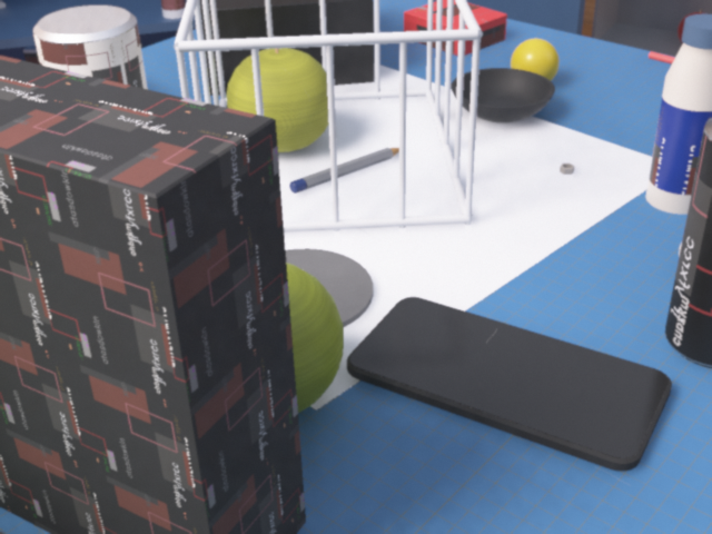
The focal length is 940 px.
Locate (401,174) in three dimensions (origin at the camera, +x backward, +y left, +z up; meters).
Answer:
(-0.619, -0.030, 0.061)

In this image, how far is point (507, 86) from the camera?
2.679 feet

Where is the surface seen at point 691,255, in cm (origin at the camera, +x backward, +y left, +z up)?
(-48.6, -17.4, 0.6)

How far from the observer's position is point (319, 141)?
2.488 ft

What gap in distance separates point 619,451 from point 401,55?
27.0 centimetres

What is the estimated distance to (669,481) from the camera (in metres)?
0.443

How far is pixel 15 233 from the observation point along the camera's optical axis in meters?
0.319

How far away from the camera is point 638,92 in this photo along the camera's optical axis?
0.828m

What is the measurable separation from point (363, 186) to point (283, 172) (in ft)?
0.215

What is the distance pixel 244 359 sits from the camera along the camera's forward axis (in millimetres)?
341

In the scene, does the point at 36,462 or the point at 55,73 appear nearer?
the point at 55,73

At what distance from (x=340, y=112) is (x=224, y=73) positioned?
11.5cm

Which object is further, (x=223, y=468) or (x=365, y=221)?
(x=365, y=221)

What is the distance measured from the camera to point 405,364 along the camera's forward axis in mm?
506

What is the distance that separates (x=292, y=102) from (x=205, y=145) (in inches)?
15.83

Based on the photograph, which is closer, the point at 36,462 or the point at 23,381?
the point at 23,381

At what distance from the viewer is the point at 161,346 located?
0.308m
